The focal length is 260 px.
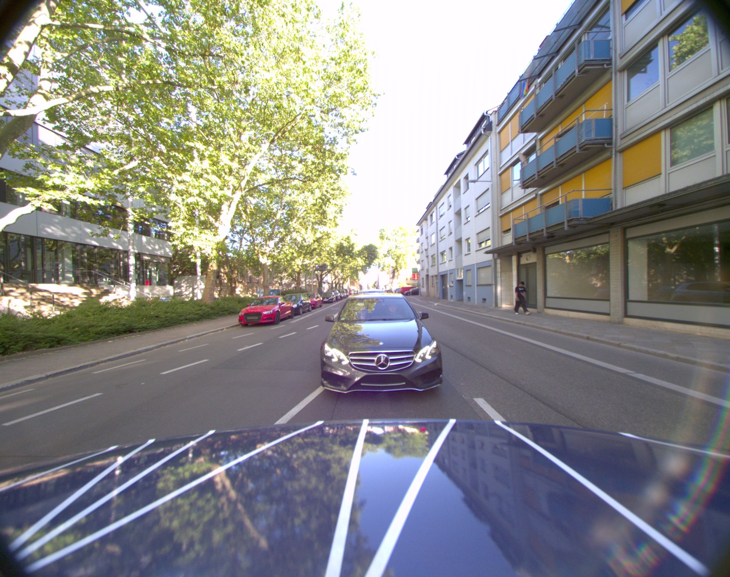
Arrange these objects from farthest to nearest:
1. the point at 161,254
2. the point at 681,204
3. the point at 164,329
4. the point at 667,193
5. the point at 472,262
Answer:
the point at 161,254
the point at 472,262
the point at 164,329
the point at 667,193
the point at 681,204

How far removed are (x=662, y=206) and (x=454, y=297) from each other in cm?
1996

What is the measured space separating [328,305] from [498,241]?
1797 centimetres

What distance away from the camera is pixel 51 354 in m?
6.94

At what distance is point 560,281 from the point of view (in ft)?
42.0

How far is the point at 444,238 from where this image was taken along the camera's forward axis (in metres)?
29.5

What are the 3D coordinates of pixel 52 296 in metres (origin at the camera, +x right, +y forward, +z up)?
(-16.31, 13.31, -0.26)

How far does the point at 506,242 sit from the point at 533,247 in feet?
9.50

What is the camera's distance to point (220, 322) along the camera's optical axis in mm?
14210

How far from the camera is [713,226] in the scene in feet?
21.4

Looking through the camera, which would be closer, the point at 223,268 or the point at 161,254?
the point at 161,254

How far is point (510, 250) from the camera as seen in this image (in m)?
14.7

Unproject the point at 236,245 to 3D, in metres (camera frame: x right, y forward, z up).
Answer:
(-21.92, 43.28, 7.68)

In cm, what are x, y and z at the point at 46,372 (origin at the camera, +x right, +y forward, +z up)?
(-731, 586, -185)

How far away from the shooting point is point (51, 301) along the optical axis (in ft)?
41.7

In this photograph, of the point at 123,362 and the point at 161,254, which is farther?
the point at 161,254

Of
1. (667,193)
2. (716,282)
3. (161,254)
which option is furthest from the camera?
(161,254)

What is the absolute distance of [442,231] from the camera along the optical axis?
31067mm

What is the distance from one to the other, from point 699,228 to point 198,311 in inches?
741

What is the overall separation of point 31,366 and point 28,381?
1.53 m

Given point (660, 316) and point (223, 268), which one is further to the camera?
point (223, 268)

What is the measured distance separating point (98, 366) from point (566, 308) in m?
16.4

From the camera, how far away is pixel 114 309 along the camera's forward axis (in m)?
10.0
